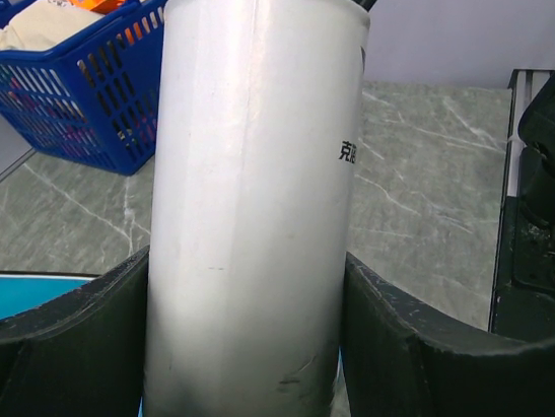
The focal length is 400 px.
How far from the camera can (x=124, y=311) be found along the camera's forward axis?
0.333ft

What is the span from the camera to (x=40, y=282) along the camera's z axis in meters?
0.40

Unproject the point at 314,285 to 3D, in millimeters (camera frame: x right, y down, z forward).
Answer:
(10, 20, 106)

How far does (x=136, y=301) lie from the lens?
11.1 cm

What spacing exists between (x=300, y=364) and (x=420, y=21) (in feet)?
2.07

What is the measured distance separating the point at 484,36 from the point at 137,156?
1.764ft

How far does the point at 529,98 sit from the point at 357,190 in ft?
0.94

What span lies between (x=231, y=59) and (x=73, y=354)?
0.07 metres

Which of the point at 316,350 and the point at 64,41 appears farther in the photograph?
the point at 64,41

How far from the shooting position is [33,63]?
42.1 cm

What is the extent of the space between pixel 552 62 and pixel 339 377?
54.9 cm

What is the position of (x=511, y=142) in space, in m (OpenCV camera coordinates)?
(0.291, -0.082, 0.497)

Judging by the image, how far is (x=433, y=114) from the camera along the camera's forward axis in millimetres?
565

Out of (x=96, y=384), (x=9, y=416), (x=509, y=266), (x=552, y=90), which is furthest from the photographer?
(x=509, y=266)

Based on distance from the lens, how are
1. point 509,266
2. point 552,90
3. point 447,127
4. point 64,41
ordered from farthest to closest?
point 447,127, point 64,41, point 509,266, point 552,90

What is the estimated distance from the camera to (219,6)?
98 millimetres

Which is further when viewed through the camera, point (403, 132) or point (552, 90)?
point (403, 132)

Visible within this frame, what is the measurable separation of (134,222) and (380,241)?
0.31 m

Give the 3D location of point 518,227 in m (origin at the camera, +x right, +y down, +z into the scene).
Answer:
(0.240, 0.019, 0.398)

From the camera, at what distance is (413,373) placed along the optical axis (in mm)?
70

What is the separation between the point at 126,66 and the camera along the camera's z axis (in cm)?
50.2

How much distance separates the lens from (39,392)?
6.4 centimetres

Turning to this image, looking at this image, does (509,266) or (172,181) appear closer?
(172,181)
